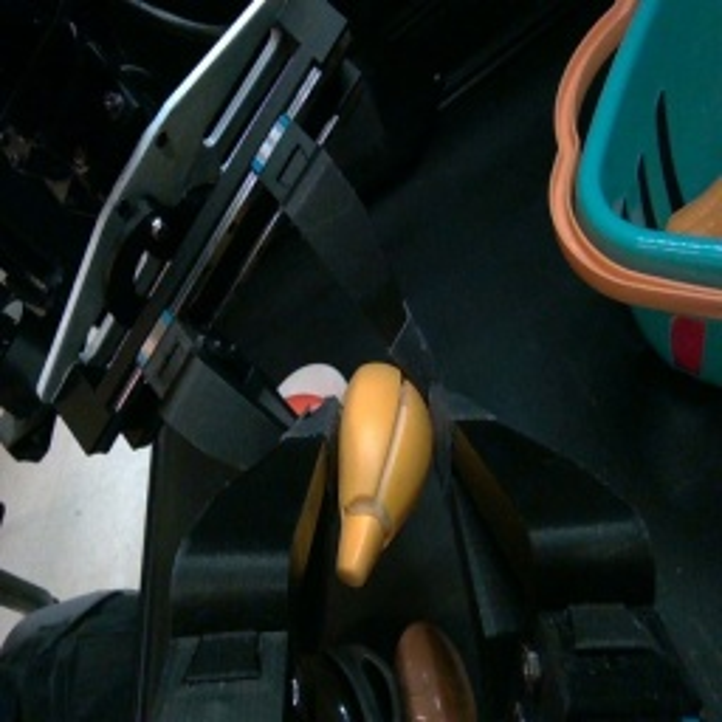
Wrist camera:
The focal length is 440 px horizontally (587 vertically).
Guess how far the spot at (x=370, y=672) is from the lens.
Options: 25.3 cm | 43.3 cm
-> 25.3 cm
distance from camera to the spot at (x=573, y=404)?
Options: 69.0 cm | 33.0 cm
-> 33.0 cm
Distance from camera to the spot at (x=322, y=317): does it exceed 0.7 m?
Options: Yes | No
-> No
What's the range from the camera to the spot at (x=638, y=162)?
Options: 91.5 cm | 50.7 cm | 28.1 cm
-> 28.1 cm
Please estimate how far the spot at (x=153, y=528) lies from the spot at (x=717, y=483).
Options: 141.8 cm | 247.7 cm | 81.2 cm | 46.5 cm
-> 46.5 cm
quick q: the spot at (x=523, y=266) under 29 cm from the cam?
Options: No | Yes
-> No
